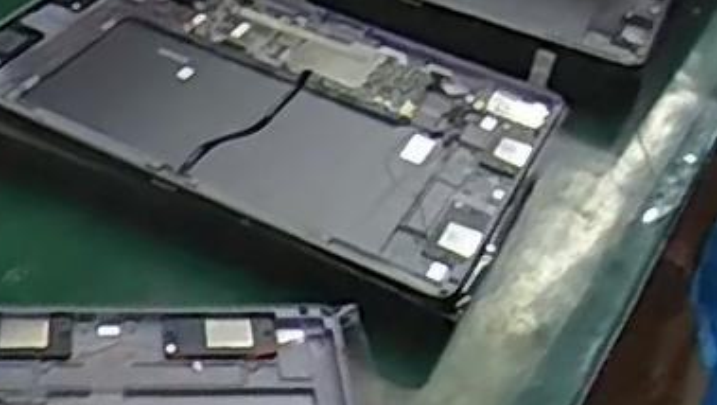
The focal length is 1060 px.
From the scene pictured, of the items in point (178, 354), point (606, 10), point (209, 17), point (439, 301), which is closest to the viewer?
point (178, 354)

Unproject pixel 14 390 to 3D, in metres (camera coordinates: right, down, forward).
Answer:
(-0.114, 0.062, 0.343)

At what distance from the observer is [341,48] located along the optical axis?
52.6 cm

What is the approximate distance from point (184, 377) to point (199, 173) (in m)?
0.107

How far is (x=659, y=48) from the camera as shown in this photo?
57.3 cm

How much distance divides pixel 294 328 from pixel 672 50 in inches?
12.19

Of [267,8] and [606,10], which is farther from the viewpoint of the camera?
[606,10]

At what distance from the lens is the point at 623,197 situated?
1.718ft

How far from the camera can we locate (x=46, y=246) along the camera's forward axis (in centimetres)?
42.1

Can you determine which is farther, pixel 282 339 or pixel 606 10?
pixel 606 10

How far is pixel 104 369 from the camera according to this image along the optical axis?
35.7cm

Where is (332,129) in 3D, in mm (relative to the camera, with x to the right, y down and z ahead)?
(-12, -33, 476)

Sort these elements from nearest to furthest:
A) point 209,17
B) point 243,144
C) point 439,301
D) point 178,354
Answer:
point 178,354, point 439,301, point 243,144, point 209,17

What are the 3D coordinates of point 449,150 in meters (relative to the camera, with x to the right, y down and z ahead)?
(0.041, -0.024, 0.484)

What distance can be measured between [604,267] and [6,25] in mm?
299

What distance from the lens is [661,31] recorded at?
589 millimetres

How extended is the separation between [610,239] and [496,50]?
0.127 meters

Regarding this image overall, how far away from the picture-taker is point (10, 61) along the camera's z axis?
0.476m

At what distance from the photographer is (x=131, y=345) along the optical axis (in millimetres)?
366

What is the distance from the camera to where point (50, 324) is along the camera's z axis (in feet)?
1.196

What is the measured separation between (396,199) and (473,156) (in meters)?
0.059

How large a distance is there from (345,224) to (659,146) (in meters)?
0.192

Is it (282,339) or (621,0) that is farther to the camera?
(621,0)
